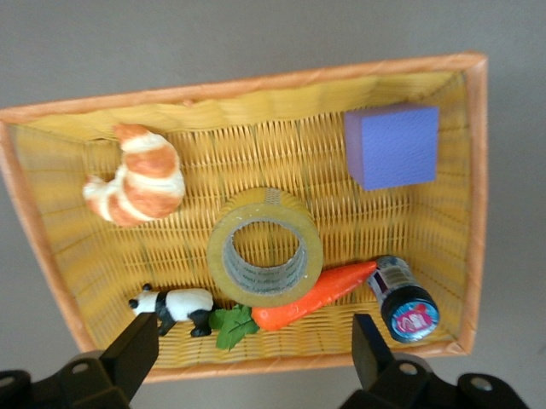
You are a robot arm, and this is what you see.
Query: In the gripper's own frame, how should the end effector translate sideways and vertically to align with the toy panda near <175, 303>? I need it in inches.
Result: left by 3.8 / down by 2.2
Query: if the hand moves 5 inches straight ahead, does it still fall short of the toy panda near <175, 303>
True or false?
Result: true
